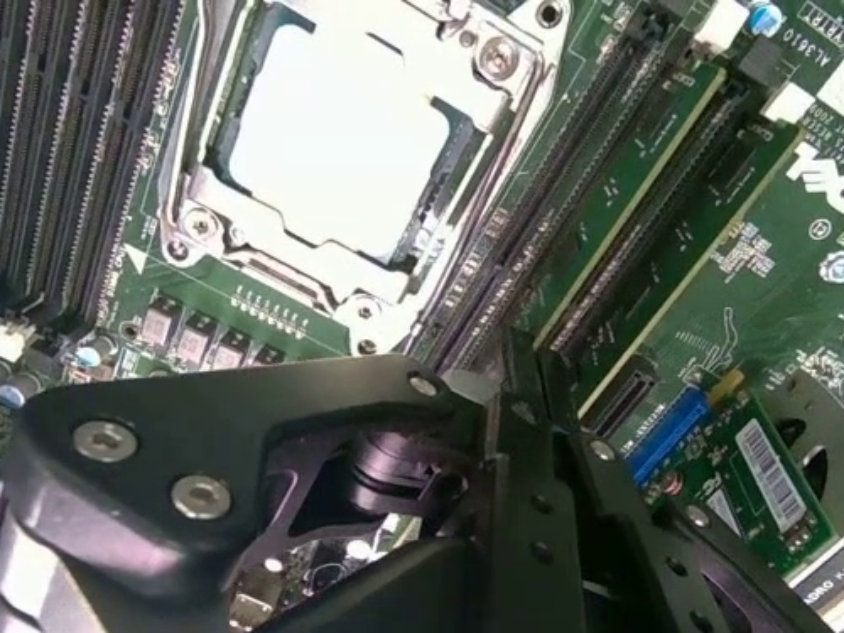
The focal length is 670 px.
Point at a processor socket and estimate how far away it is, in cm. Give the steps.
Location: (358, 130)
Opposite edges: (200, 46), (494, 193)
Size in pixels = √((494 − 200)² + (193 − 46)²) = 329 px
True size ≈ 7.4 cm
Depth = focal length × true size ÷ size in pixels = 670 × 7.4 ÷ 329 = 15.1 cm
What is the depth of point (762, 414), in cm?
15.7
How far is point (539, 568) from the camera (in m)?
0.08
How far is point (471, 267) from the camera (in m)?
0.17
